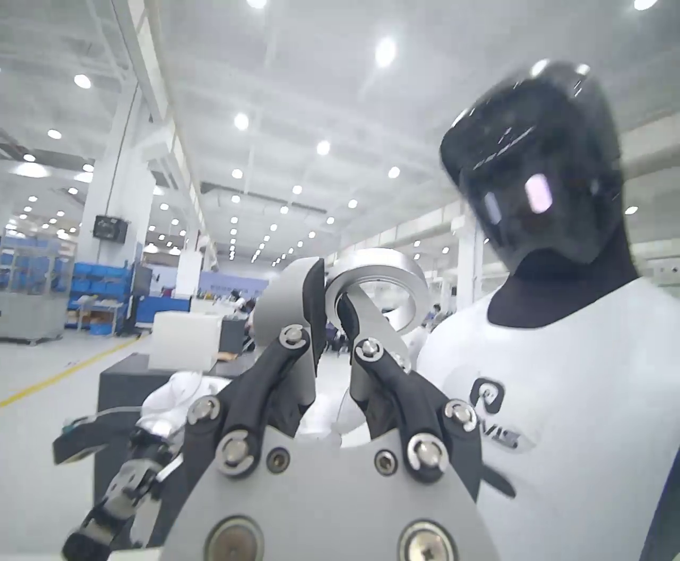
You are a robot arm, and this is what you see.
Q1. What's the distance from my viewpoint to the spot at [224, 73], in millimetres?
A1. Around 4174 millimetres

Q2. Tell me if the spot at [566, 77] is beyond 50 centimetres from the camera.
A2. No

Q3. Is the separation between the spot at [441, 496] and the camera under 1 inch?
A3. No

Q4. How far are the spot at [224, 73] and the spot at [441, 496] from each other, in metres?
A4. Around 5.830 metres

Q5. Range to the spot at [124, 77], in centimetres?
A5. Around 422.3 centimetres

